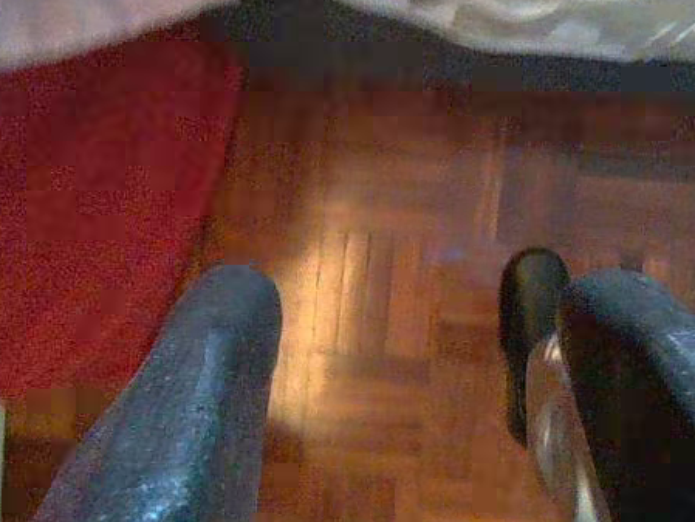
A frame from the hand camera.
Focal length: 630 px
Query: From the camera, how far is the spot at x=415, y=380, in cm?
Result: About 69.2 cm from the camera.
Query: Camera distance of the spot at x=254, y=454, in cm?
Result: Its depth is about 8.0 cm.
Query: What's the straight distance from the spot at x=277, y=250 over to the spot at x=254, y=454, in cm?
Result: ~63.3 cm
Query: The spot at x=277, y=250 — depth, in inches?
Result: Around 27.9 in.
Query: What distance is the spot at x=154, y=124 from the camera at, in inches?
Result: It's roughly 20.4 in from the lens.
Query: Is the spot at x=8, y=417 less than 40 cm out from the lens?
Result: no
